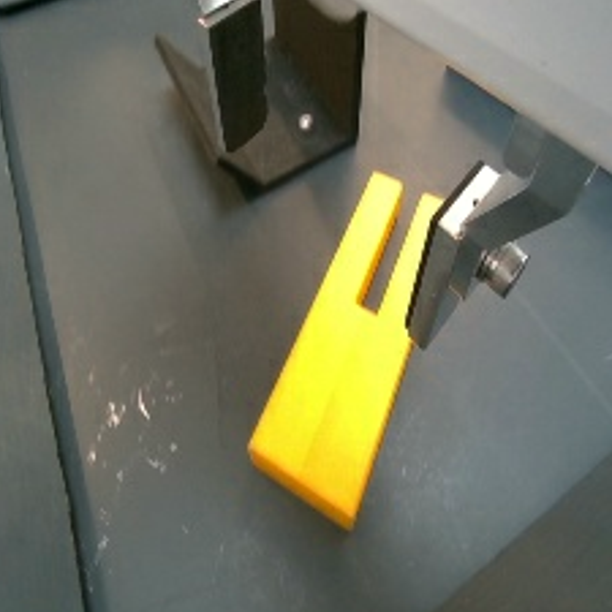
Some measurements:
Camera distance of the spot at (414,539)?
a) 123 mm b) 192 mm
b)
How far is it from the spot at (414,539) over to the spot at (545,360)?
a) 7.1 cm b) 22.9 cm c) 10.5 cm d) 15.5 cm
c)
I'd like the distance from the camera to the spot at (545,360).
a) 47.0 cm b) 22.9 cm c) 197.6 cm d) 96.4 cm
b)
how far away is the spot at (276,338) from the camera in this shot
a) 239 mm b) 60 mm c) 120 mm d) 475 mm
a)
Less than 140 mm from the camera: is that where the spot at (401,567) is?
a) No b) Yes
a)
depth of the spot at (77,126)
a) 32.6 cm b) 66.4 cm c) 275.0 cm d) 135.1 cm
a)
